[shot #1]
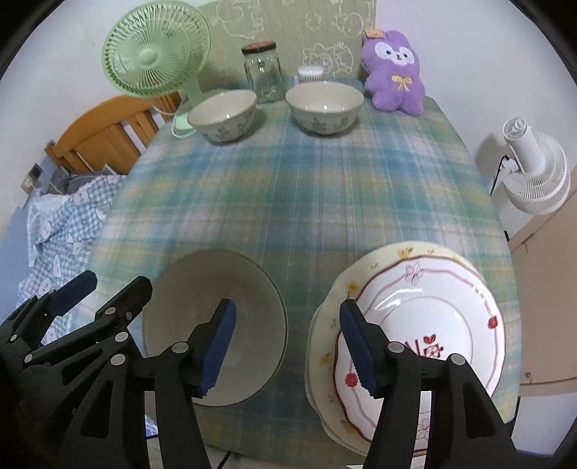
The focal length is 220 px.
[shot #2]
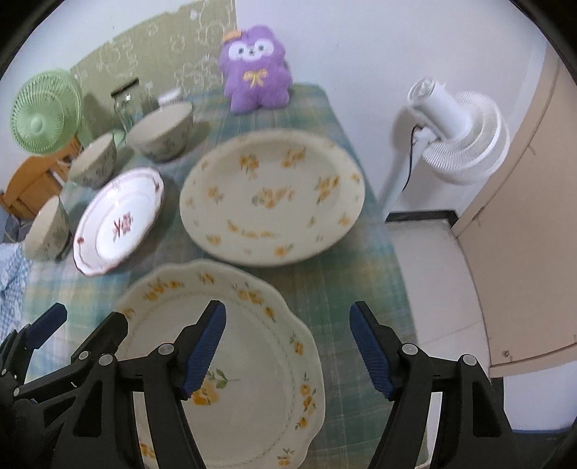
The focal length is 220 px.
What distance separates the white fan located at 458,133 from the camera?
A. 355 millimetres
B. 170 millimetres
A.

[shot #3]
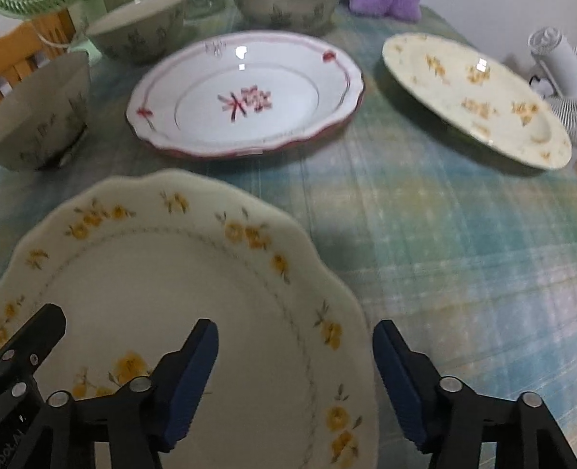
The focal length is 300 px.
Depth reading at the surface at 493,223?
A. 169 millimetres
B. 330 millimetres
A.

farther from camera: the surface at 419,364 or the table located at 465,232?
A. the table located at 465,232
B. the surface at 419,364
A.

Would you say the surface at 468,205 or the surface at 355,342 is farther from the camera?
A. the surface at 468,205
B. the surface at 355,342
A.

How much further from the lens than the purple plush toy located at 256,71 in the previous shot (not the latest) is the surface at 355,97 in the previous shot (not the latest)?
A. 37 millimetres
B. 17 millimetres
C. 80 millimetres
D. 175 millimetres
D.

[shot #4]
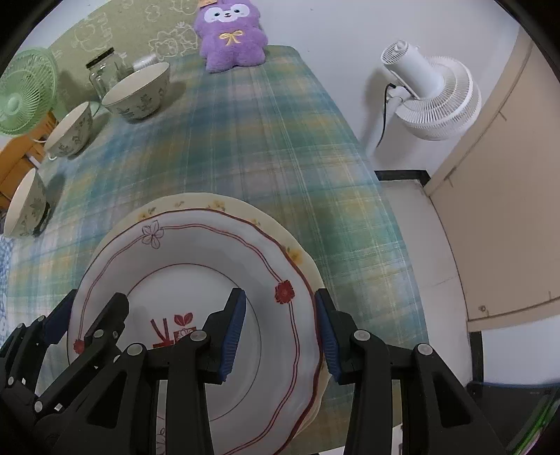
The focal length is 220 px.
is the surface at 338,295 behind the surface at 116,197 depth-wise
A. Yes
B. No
B.

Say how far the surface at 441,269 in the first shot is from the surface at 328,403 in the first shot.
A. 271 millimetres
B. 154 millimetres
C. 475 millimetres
B.

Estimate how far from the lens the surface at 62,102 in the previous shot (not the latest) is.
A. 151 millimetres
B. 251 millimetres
A.

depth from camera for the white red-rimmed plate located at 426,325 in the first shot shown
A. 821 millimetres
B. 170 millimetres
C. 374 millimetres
B.

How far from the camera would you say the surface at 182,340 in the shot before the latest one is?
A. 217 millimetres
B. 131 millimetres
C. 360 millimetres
B.

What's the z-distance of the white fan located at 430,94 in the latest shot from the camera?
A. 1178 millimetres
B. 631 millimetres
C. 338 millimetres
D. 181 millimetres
C.

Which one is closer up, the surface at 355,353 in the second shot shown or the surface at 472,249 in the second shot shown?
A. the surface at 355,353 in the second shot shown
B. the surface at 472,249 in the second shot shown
A.

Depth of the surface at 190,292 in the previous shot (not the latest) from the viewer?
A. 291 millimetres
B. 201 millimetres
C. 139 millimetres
C.

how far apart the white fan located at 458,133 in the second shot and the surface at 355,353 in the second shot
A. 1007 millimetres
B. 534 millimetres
B.

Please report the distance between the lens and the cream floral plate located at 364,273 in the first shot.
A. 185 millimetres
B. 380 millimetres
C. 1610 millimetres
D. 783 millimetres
A.

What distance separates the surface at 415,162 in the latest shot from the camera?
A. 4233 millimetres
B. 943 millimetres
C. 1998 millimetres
B.

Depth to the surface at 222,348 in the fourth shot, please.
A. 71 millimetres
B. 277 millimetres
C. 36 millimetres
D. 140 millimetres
A.

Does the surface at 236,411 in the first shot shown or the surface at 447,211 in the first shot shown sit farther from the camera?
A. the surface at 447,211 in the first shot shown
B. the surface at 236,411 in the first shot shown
A.

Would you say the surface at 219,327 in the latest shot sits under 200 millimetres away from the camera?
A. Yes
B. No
A.

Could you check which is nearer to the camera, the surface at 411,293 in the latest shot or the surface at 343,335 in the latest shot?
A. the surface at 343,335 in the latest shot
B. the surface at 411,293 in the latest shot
A.

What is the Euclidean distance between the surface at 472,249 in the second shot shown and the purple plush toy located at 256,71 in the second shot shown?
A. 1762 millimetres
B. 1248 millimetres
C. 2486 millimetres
B.

